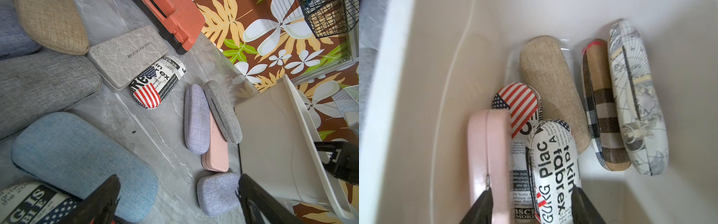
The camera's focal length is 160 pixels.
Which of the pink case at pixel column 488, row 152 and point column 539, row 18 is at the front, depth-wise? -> the pink case at pixel column 488, row 152
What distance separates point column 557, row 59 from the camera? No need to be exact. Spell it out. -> twenty-one centimetres
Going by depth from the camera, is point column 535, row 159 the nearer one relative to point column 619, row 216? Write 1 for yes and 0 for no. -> 1
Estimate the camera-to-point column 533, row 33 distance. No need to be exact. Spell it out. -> twenty-two centimetres
